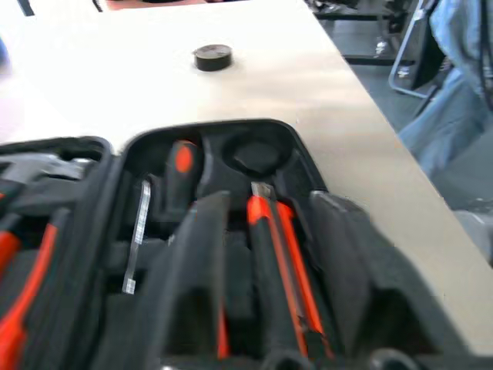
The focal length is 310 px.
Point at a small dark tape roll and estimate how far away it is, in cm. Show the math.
Location: (212, 58)
Edges: (195, 58), (231, 58)
Size in the image = 231 - 195 = 36 px
Physical size ≈ 4.7 cm
Distance from the camera = focal length · physical size / size in the image = 310 · 4.7 / 36 = 40.5 cm
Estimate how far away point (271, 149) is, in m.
0.242
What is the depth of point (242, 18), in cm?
54.6
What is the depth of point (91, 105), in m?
0.348
